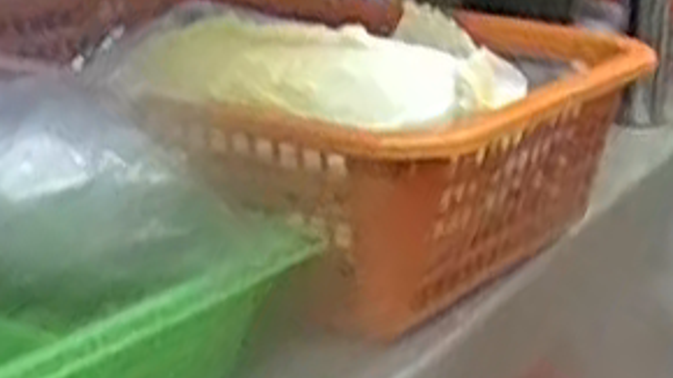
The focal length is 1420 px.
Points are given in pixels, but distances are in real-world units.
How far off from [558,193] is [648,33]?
0.30 metres

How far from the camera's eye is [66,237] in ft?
1.46

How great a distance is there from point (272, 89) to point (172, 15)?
232 mm

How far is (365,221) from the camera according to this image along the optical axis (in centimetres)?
51.2

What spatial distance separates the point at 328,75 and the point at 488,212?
8.3 cm

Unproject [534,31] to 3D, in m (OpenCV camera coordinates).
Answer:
(0.092, -0.073, 0.660)

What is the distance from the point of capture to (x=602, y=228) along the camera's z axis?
0.83 metres

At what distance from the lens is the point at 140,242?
45.6 centimetres

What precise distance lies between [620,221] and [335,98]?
13.31 inches

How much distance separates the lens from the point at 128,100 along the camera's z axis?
21.50 inches

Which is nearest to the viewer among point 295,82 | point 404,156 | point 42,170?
point 42,170

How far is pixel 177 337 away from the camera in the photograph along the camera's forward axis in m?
0.48

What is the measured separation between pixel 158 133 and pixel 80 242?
0.324 feet

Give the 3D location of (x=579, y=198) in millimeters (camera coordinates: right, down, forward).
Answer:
(107, 4, 623)

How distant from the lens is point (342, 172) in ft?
1.65

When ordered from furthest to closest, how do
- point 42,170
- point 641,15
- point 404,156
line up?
point 641,15, point 404,156, point 42,170

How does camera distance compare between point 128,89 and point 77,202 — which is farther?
point 128,89

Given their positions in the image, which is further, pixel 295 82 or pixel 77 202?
pixel 295 82

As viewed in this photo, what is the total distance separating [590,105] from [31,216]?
0.28 m

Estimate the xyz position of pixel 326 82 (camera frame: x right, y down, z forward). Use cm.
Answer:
(-0.4, -4.0, 54.0)

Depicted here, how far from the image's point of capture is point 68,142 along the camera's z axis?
0.44 metres

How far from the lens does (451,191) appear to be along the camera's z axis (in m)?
0.53

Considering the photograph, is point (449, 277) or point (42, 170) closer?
point (42, 170)
